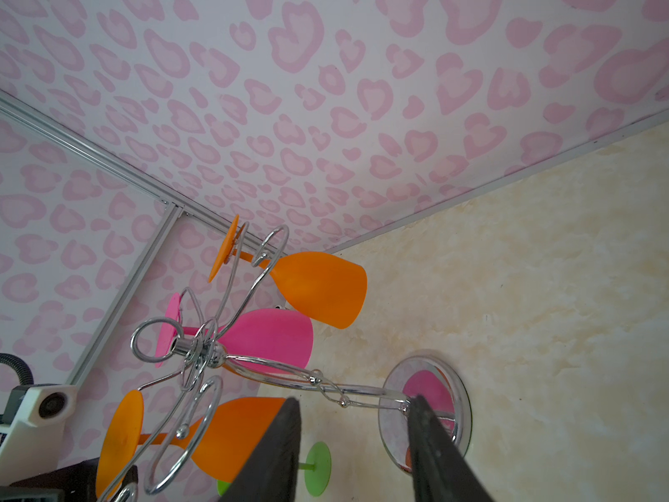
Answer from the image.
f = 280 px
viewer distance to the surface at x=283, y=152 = 59.6 cm
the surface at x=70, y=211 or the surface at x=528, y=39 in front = the surface at x=528, y=39
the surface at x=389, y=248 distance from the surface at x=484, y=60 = 35.7 cm
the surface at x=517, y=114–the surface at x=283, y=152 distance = 42.4 cm
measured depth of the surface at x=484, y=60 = 35.5 cm
